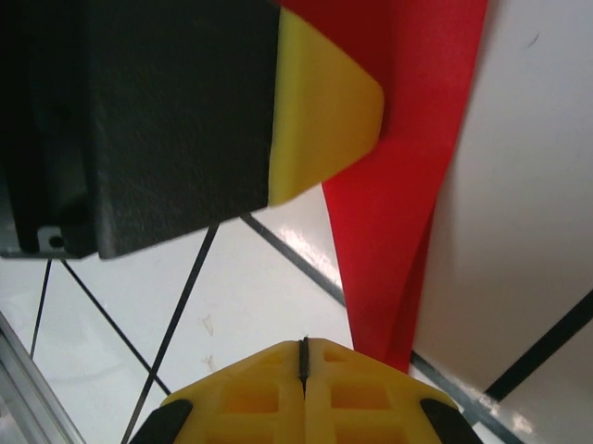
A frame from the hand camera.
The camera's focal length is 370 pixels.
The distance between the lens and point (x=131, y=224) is 60 millimeters.
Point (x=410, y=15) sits 87 millimeters from the camera.
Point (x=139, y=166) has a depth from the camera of 57 millimeters.
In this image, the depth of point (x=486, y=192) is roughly 86 millimeters.
